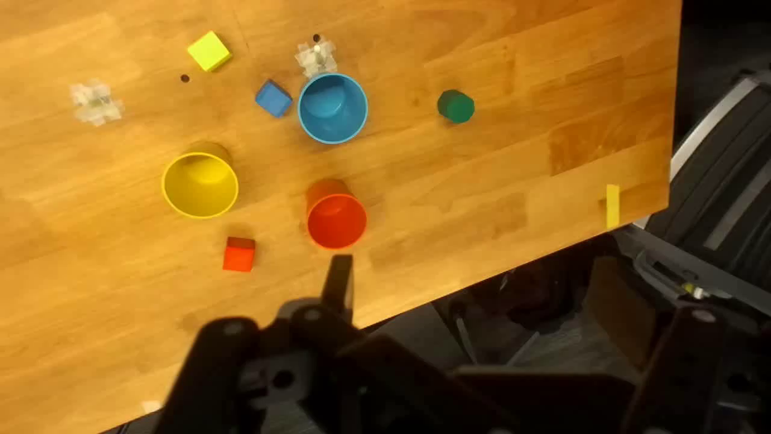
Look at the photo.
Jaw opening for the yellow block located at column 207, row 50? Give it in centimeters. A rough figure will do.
Around 3 centimeters across.

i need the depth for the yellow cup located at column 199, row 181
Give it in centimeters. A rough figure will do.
56 centimeters from the camera.

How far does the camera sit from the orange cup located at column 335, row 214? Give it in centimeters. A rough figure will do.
About 63 centimeters.

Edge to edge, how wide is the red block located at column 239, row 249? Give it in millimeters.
About 37 millimeters, judging by the image.

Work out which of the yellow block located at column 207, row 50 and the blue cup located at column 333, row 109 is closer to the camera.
That would be the yellow block.

